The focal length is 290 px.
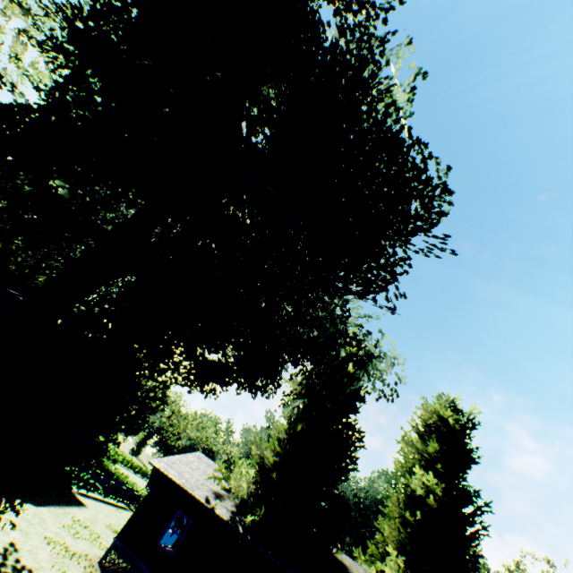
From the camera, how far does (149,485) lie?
58906 mm

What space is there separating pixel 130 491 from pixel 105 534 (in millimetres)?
15037

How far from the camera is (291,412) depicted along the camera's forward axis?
2292 centimetres

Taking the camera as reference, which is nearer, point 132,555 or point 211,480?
point 132,555

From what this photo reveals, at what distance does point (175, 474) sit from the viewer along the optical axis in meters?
16.3

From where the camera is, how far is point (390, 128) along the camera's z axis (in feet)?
53.5

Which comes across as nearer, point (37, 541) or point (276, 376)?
point (37, 541)

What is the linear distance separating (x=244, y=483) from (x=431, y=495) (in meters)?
16.5

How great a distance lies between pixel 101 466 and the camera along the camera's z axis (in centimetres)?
3491

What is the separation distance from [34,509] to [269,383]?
1375 cm

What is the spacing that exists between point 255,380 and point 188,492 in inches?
284

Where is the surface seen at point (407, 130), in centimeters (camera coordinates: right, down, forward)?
(533, -687, 1259)

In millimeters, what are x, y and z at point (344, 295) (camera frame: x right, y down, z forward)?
(2779, 409, 13789)

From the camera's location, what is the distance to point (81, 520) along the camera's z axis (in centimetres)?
1808

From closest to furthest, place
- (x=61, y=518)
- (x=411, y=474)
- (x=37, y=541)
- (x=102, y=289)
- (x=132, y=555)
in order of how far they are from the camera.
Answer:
(x=37, y=541) < (x=132, y=555) < (x=61, y=518) < (x=102, y=289) < (x=411, y=474)

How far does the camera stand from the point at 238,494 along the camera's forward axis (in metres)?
18.0

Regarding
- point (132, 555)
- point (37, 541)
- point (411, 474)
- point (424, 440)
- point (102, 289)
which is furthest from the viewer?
point (424, 440)

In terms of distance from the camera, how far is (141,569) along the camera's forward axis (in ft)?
46.8

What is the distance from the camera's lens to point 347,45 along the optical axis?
32.7 ft

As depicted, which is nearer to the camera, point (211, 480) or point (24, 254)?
point (211, 480)

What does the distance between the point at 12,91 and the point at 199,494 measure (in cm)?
2535

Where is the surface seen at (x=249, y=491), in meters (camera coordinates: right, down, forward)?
(-2.35, 12.99, 18.11)

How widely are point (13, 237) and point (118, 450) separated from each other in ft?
230
